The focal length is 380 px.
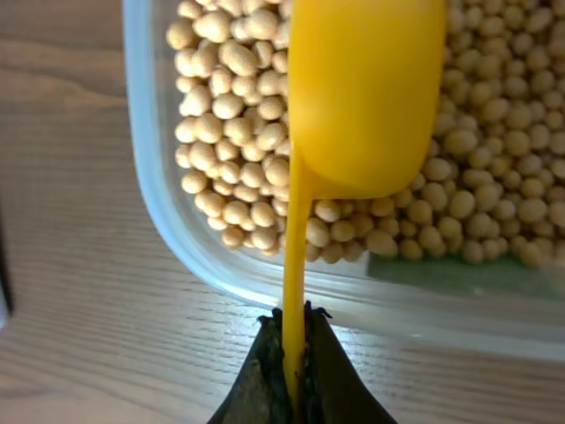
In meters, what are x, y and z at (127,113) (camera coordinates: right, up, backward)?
(-0.075, 0.048, -0.184)

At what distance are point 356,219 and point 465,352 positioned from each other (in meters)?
0.100

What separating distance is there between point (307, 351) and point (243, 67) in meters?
0.077

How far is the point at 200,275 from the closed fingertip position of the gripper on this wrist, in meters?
0.031

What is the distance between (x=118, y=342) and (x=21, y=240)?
0.270ft

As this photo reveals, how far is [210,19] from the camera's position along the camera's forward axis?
0.105m

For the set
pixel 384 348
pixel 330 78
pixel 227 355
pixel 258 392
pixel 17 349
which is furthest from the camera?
pixel 17 349

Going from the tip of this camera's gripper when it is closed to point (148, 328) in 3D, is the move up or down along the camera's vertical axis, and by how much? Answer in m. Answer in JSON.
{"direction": "down", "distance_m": 0.030}

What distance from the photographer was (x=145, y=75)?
0.324 feet

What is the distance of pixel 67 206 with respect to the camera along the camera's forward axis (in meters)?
0.208

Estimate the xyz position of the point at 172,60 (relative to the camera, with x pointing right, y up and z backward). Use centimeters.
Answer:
(-2.9, 4.0, -10.2)

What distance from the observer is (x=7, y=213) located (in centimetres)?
22.1

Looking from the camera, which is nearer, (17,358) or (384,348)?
(384,348)

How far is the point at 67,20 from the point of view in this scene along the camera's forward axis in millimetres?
181

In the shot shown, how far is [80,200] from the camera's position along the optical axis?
0.671ft

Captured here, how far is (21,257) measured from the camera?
0.741 feet

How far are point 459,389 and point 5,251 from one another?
260 mm

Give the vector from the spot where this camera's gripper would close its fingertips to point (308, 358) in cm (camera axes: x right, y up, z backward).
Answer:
(0.5, 0.7, 2.3)

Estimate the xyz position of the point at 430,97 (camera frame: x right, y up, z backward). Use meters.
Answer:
(0.035, 0.027, -0.091)

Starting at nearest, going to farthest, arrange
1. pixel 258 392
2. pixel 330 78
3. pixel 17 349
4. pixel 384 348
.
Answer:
pixel 258 392, pixel 330 78, pixel 384 348, pixel 17 349

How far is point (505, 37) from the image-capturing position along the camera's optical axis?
10.8cm

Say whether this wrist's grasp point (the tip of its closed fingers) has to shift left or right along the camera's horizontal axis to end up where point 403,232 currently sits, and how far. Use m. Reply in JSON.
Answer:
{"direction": "right", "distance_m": 0.036}

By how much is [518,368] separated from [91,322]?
22.2 cm

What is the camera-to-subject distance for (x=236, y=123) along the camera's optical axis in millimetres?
111

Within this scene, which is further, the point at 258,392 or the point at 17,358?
the point at 17,358

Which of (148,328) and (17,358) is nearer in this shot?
(148,328)

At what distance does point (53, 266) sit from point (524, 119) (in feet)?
0.783
